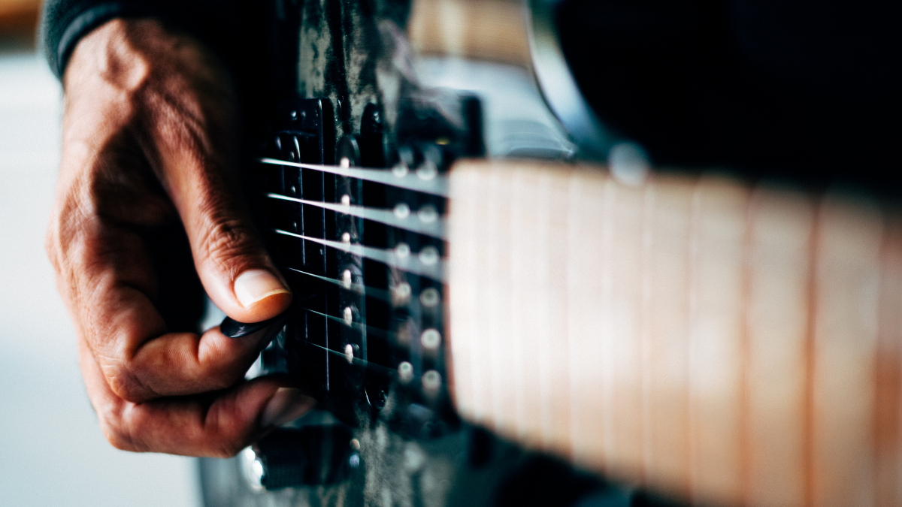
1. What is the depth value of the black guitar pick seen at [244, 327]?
19.4 cm
